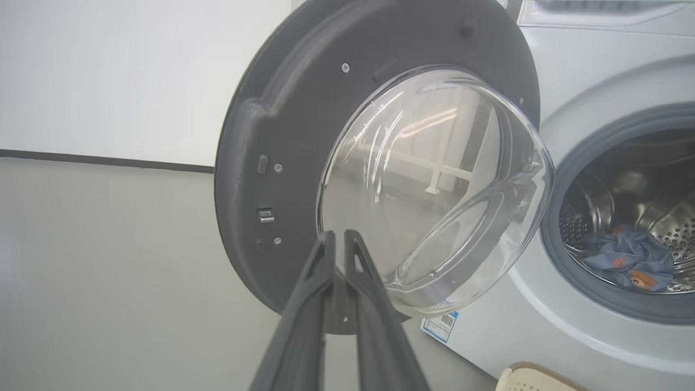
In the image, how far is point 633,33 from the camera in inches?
13.91

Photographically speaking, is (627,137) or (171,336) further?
(171,336)

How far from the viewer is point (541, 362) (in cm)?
53.6

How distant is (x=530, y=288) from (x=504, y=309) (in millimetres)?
73

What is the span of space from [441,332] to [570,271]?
1.109 feet

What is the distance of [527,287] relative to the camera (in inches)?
21.23

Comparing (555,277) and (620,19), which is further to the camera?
(555,277)

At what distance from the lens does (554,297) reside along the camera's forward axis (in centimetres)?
51.1

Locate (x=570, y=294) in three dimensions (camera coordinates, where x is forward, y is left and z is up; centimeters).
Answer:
(49.2, -42.9, -16.6)

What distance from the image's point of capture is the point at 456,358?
65.5cm

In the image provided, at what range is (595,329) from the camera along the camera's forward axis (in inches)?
18.54

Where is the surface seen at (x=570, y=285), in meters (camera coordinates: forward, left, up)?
(0.490, -0.426, -0.149)

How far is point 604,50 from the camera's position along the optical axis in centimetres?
37.5

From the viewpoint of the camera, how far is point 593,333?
47.3 centimetres

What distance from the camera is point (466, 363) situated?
2.107 feet

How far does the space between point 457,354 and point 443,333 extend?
0.060m

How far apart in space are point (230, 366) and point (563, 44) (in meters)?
0.836

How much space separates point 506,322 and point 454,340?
0.158 m

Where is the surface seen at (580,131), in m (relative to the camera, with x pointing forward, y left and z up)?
(0.430, -0.391, 0.128)

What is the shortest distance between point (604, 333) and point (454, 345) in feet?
1.036
